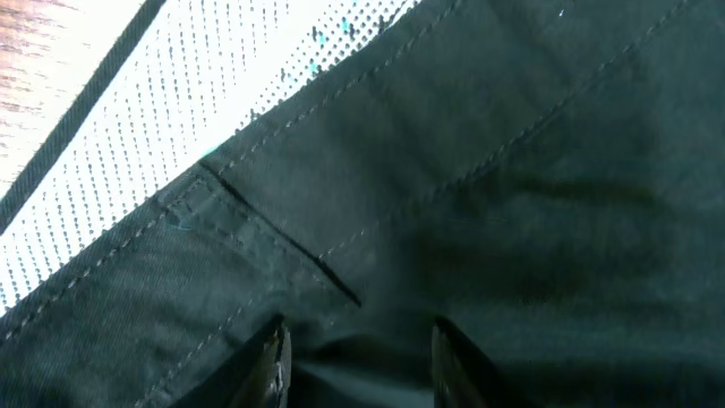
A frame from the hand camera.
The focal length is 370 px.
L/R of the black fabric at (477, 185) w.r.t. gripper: Right
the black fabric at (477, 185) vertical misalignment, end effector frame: Up 0.036 metres
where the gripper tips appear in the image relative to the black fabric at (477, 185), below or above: Below
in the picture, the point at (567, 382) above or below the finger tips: Below
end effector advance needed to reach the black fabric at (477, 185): 0.014 metres
